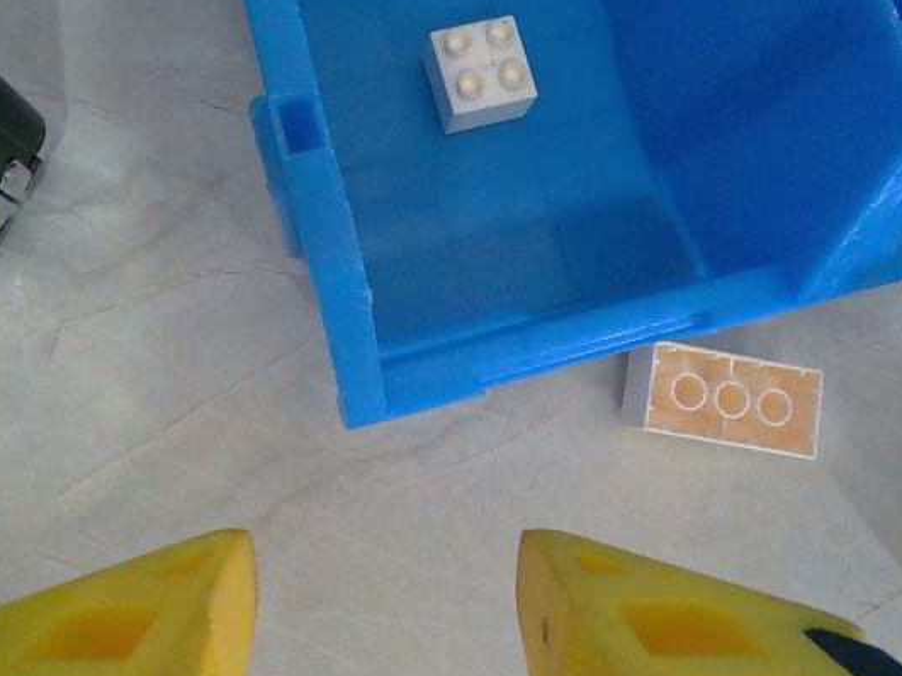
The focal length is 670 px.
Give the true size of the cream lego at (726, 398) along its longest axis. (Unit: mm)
approx. 68 mm
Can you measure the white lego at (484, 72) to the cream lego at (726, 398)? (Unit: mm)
approx. 143 mm
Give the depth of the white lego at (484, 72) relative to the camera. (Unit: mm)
approx. 235 mm
